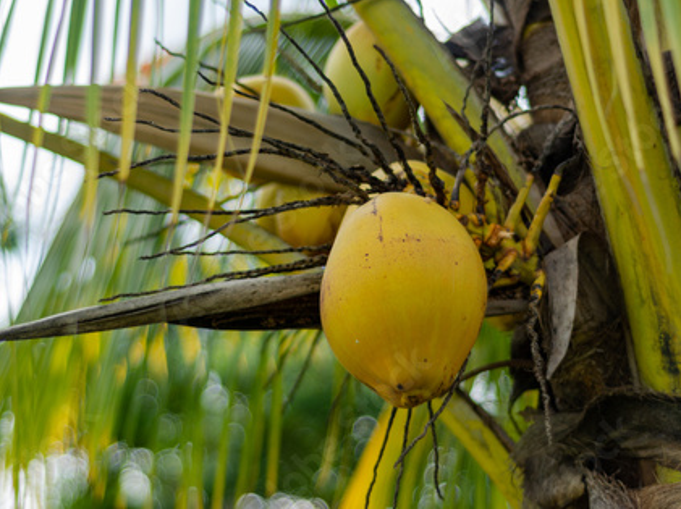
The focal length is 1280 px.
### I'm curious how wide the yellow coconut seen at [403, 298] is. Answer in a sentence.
It's about 0.5 feet across.

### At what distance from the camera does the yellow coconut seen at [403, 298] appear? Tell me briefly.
Maybe 4.2 feet.

